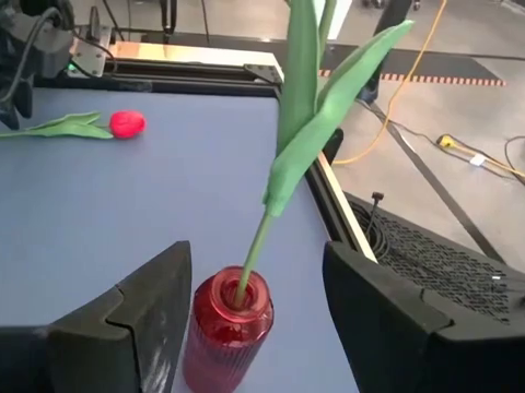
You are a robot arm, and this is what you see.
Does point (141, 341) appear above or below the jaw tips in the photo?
below
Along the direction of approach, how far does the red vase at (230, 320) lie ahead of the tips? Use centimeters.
7.2
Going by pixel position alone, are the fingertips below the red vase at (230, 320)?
no
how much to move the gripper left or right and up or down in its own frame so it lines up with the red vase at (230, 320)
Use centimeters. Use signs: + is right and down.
[-0.7, 8.2]
